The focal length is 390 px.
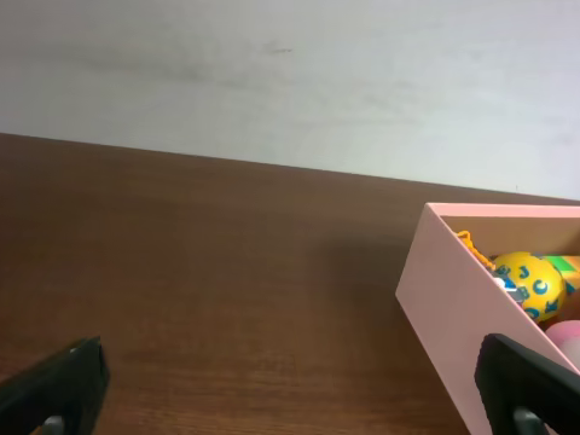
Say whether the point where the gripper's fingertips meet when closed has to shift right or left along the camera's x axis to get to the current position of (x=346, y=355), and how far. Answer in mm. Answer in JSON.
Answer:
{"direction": "right", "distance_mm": 45}

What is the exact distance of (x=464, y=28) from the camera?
52.5cm

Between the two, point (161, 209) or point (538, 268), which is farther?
point (161, 209)

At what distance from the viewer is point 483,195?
61.9 centimetres

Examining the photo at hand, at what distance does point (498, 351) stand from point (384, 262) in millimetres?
348

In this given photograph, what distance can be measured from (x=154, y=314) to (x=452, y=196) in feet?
1.531

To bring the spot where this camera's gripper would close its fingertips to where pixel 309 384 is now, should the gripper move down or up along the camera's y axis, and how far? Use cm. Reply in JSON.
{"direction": "down", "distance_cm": 8.8}

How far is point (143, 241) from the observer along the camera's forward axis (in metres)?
0.415

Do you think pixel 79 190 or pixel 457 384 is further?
pixel 79 190

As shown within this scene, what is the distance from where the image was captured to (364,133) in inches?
23.74

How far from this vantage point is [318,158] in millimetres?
627

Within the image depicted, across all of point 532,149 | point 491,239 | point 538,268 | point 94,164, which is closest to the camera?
point 538,268

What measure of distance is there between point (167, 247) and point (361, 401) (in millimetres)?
245

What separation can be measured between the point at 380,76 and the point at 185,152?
12.60 inches

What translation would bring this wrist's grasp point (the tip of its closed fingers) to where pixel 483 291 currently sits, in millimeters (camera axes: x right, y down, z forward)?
(127, 15, 160)

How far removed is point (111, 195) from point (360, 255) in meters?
0.313

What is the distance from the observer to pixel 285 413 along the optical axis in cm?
26.3

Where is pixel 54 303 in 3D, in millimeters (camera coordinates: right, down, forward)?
(-195, 72, 326)

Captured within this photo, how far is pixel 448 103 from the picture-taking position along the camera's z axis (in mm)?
575

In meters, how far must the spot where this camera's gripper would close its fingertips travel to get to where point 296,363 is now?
0.220

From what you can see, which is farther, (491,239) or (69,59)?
(69,59)

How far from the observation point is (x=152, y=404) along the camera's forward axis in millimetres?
260

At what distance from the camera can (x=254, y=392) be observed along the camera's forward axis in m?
0.276

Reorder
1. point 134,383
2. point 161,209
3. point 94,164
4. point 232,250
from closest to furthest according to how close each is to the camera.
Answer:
point 134,383 < point 232,250 < point 161,209 < point 94,164

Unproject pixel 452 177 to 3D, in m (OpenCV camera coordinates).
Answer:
(0.264, -0.066, 0.633)

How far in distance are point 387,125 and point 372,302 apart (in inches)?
12.73

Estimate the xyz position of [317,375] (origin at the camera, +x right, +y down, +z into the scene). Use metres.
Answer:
(0.020, 0.118, 0.293)
